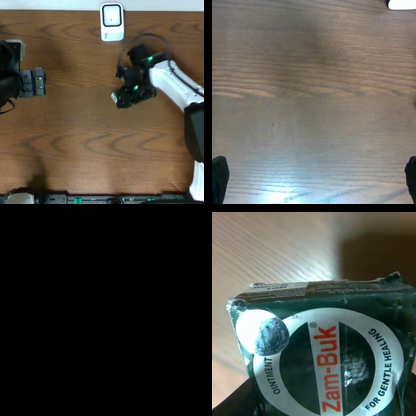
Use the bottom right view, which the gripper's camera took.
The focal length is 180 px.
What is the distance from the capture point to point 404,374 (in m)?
0.064

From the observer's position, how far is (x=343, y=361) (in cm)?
6.4

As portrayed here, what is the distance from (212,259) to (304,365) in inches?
5.91

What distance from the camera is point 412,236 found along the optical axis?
95mm

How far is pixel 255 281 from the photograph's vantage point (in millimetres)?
155

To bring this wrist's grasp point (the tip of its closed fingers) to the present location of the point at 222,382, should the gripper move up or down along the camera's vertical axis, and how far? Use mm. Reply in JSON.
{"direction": "down", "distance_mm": 53}

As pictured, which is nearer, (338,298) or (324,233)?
(338,298)

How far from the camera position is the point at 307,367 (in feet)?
0.215

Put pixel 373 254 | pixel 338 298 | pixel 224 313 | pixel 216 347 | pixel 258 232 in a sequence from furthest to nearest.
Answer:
pixel 216 347
pixel 224 313
pixel 258 232
pixel 373 254
pixel 338 298

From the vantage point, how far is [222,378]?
9.21 inches

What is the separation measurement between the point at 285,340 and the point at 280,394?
2.3 cm

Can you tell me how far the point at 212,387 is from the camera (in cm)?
25.6

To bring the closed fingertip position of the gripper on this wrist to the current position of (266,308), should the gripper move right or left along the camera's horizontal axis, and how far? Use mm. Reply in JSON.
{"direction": "left", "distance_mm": 20}

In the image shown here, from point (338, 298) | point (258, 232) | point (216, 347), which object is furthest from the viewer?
point (216, 347)

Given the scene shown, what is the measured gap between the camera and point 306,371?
0.066m

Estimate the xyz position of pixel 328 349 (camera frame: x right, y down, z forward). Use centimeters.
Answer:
(0.5, 1.2, 6.3)

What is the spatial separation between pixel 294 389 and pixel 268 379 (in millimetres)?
11

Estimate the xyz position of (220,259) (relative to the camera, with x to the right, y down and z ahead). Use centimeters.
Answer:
(-8.2, -4.7, 16.4)

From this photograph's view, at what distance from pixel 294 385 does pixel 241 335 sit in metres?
0.026

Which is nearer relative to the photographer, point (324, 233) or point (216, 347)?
point (324, 233)

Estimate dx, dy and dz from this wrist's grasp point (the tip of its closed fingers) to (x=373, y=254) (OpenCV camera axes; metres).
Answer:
(0.030, -0.070, 0.012)

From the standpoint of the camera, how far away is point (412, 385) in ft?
0.213

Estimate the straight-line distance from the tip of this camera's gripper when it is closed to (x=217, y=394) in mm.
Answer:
223

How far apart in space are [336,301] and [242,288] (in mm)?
130

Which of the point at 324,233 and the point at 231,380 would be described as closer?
the point at 324,233

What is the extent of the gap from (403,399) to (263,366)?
2.04 inches

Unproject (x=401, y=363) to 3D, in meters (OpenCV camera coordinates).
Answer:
(0.031, 0.018, 0.063)
